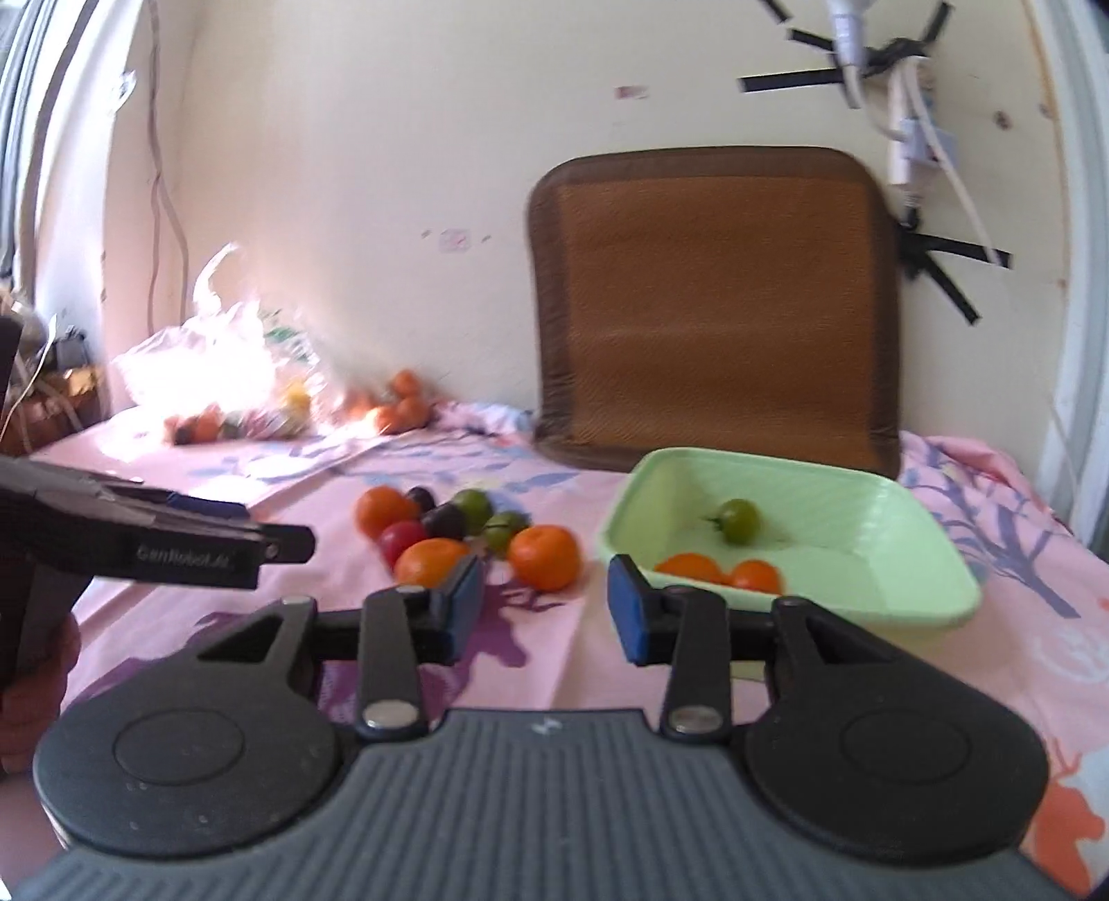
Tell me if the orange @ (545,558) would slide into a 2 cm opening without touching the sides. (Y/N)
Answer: N
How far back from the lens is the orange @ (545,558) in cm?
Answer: About 24.7 cm from the camera.
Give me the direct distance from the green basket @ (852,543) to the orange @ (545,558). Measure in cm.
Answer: Around 19.3 cm.
